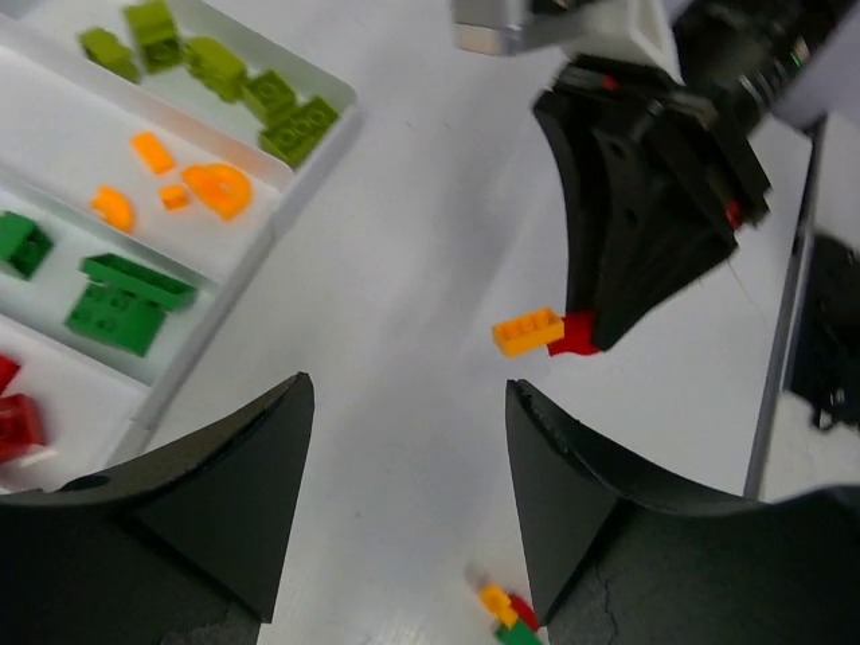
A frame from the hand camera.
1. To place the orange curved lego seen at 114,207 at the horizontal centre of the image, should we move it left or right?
right
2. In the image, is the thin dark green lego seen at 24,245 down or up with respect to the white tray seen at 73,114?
down
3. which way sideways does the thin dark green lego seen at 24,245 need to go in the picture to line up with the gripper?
right
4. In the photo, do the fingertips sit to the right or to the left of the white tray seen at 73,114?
right
